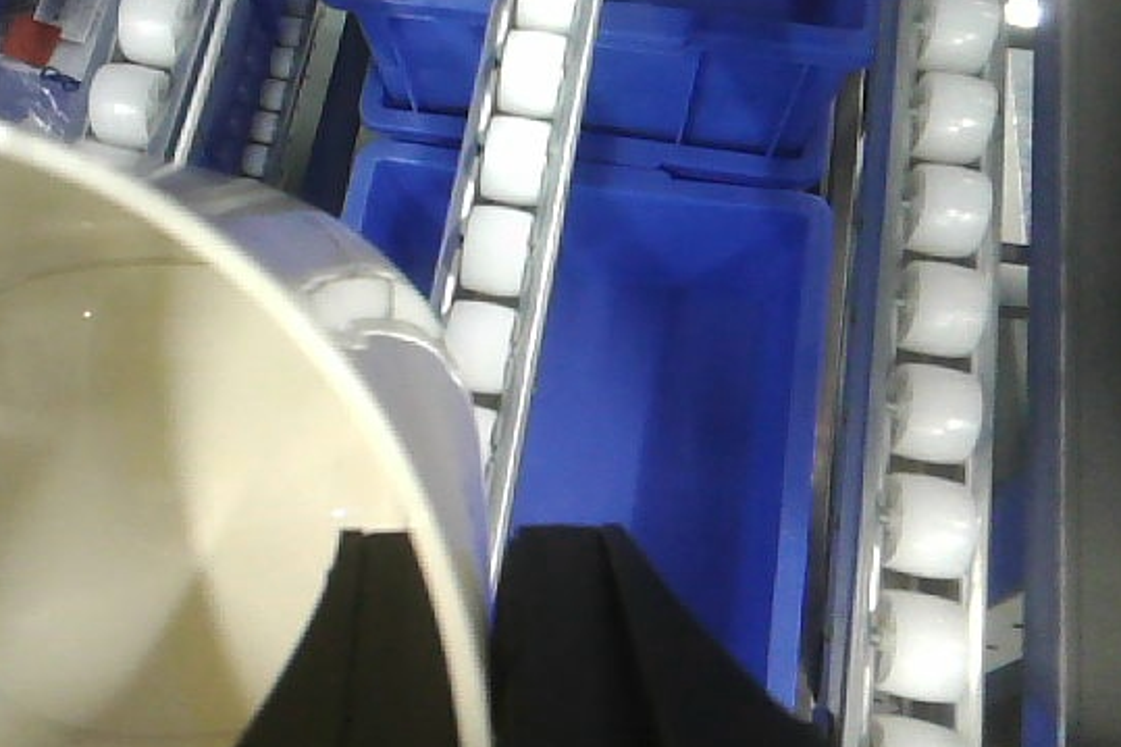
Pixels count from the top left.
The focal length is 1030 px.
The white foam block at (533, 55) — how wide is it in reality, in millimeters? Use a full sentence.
The true width of the white foam block at (533, 55) is 24 millimeters.
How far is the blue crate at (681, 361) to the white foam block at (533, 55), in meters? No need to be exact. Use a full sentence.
Going straight from the blue crate at (681, 361) to the white foam block at (533, 55) covers 0.51 meters.
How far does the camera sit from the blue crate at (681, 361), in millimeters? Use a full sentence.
The blue crate at (681, 361) has a depth from the camera of 850 millimeters.
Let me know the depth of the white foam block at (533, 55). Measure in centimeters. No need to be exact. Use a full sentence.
The camera sees the white foam block at (533, 55) at a depth of 38 centimeters.
